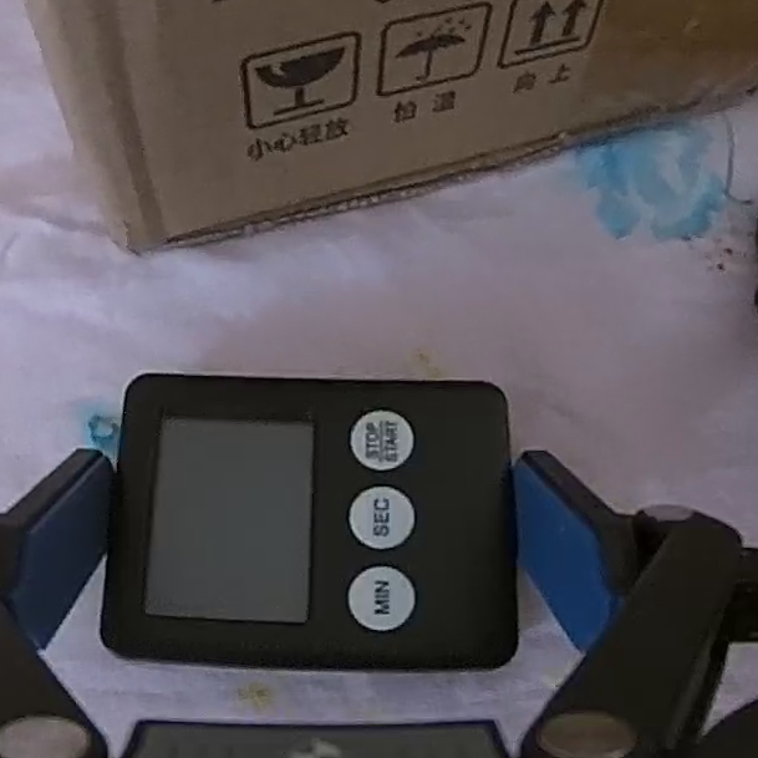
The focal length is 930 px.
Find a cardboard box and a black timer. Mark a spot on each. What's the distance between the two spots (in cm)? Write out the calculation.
Cardboard box: at (294, 61), depth ~ 14.8 cm
Black timer: at (286, 522), depth ~ 14.3 cm
Difference in the image plane ~ 7.4 cm
Depth difference = 14.8 - 14.3 = 0.5 cm
Distance = sqrt(difference in the image plane**2 + depth difference**2) = sqrt(7.4**2 + 0.5**2) = 7.4 cm
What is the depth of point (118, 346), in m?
0.175
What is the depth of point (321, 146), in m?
0.170
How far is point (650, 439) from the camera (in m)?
0.167
